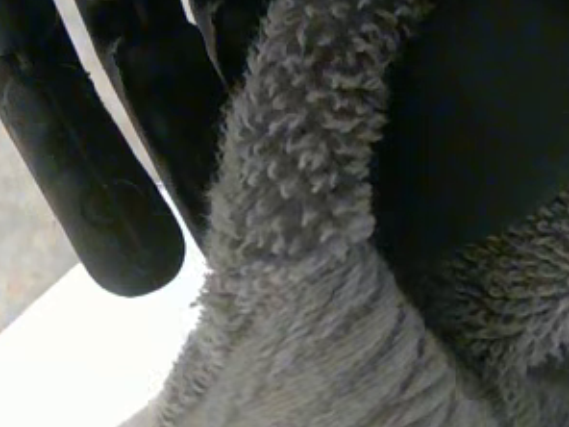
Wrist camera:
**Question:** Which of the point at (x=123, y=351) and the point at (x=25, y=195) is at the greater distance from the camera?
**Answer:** the point at (x=25, y=195)

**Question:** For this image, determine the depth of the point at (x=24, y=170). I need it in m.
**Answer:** 0.639 m

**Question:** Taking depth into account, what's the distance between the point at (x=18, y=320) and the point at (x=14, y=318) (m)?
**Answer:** 0.008 m

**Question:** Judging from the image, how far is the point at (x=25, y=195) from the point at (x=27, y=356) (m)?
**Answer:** 0.152 m

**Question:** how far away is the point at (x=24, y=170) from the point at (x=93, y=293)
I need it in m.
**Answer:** 0.134 m

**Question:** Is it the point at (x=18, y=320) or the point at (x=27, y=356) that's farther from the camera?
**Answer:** the point at (x=18, y=320)

